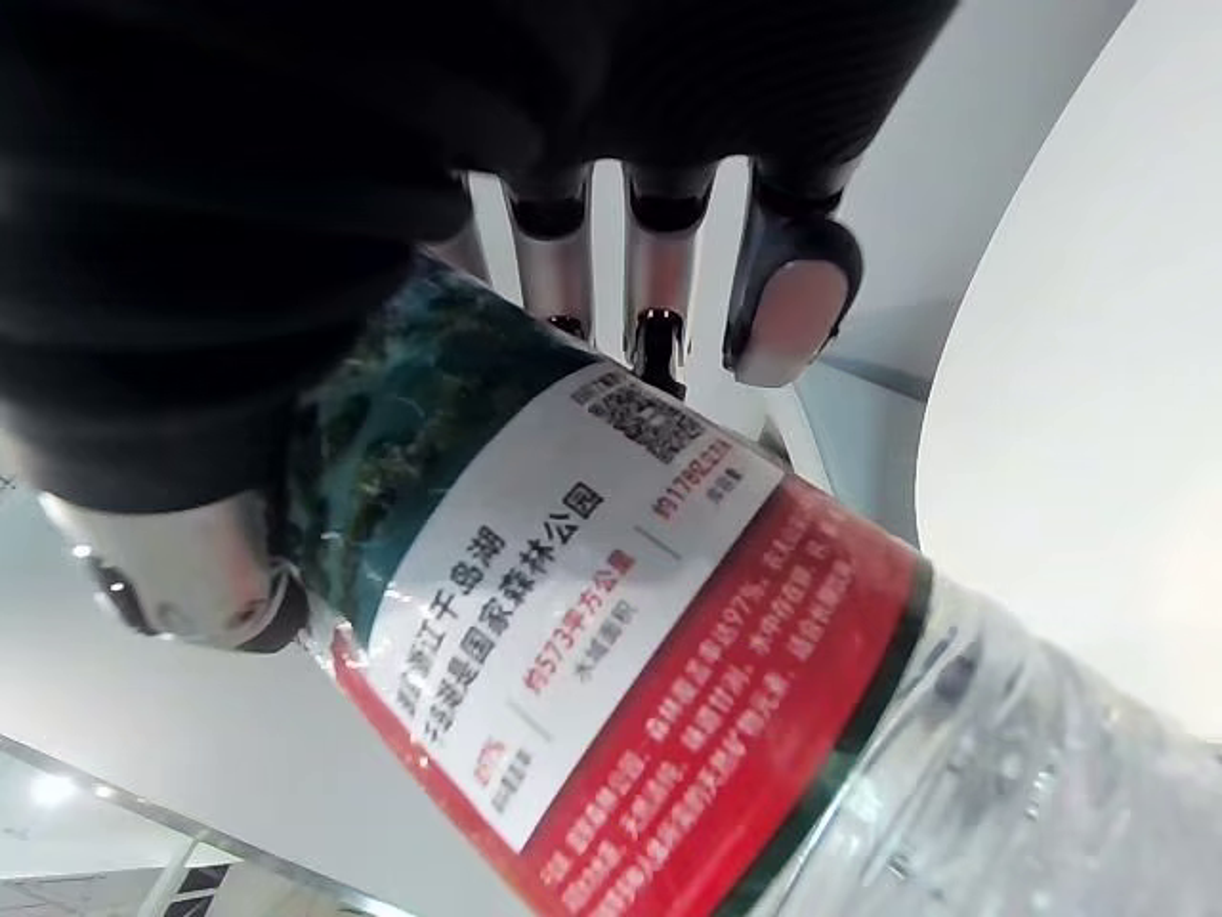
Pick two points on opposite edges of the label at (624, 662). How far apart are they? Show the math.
Physical span ~ 6.0 cm
Opposite edges: (482, 848), (774, 469)
Span in pixels = sqrt((774 - 482)**2 + (848 - 469)**2) = 478 px
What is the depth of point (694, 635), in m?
0.066
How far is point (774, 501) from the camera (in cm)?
7.4
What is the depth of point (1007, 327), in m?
0.464
